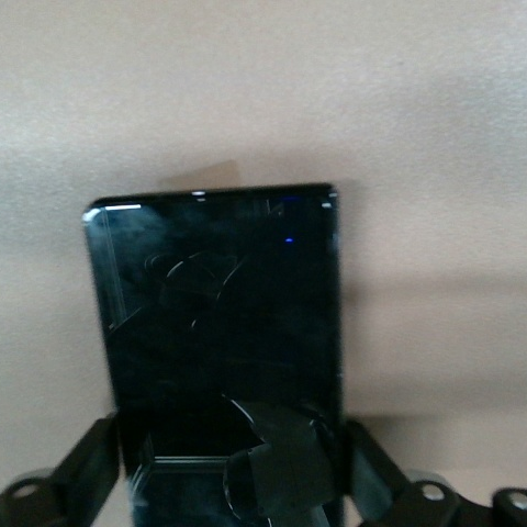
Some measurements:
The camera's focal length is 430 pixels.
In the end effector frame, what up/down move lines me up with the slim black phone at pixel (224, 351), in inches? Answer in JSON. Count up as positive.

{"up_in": 1.6}

